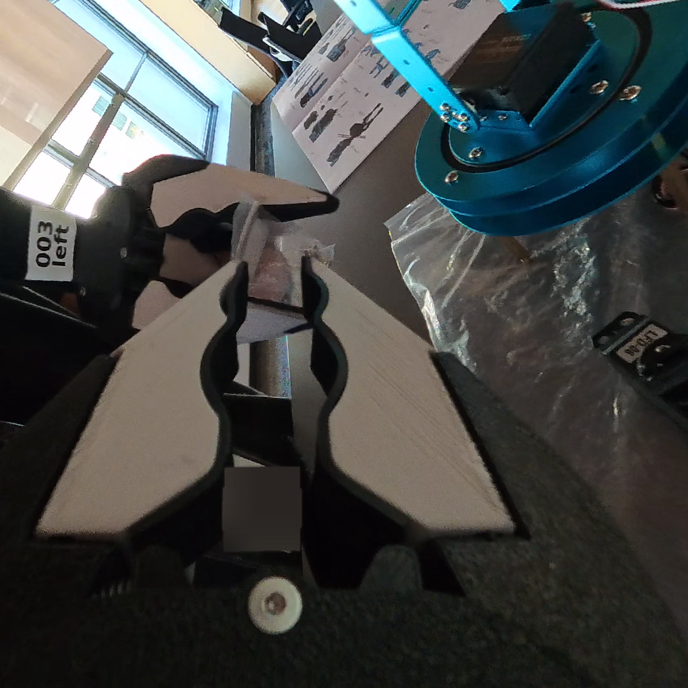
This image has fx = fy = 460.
### Depth estimate for the surface at [485, 310], please.
10.8 in

### nearer the camera? the surface at [334, 137] or the surface at [218, 301]
The surface at [218, 301]

### What distance separates the surface at [462, 407] from the surface at [47, 19]?
155.0 in

### Please report the distance between the lens and the surface at [462, 407].
3.4 in

### ok so the surface at [665, 597] and the surface at [47, 19], which one is further away from the camera in this shot
The surface at [47, 19]

### What's the camera depth reading for the surface at [66, 607]?
2.1 in

### How long would a straight line from the surface at [218, 301] to the surface at [66, 607] be?
2.7 in

